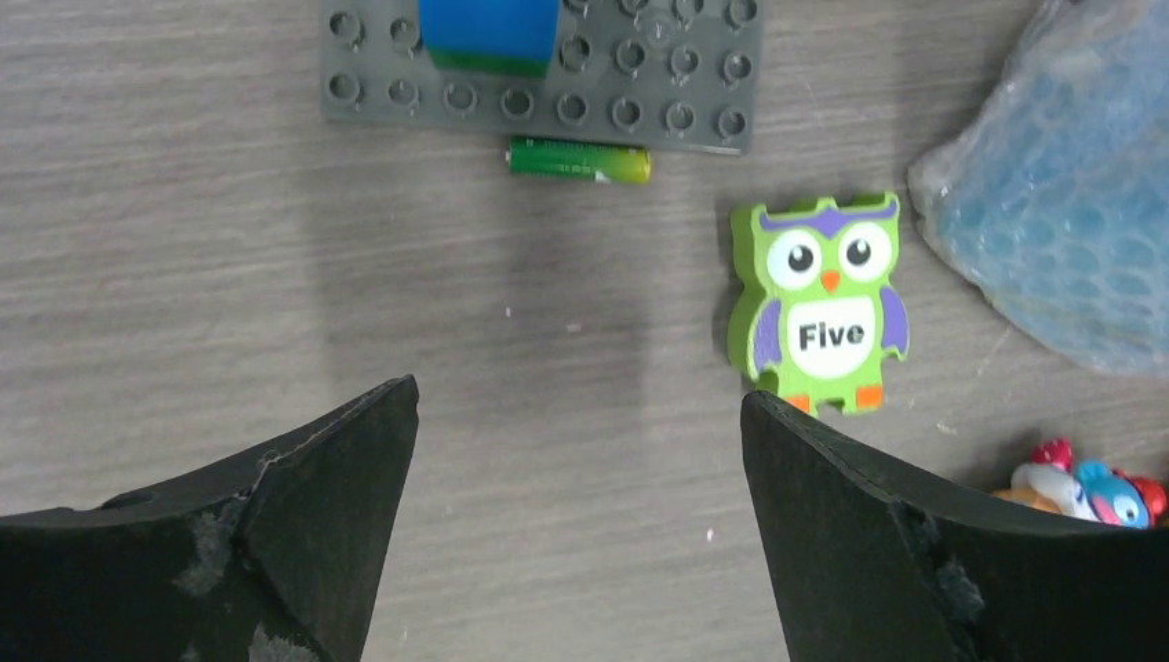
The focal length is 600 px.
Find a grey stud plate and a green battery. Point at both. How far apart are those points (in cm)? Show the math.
Grey stud plate: pixel (415, 104), depth ≈ 16.7 cm
Green battery: pixel (579, 162), depth ≈ 17.8 cm
Gap across the image ≈ 4.8 cm
Depth gap = 17.8 − 16.7 = 1.1 cm
Total distance = √(gap across the image² + depth gap²) = √(4.8² + 1.1²) = 4.9 cm
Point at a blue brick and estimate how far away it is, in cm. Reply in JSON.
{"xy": [490, 28], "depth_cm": 14.1}
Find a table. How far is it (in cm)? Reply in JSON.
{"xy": [276, 276], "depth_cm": 18.2}
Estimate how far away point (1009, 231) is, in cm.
17.0
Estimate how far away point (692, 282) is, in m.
0.20
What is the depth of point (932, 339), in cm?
21.2
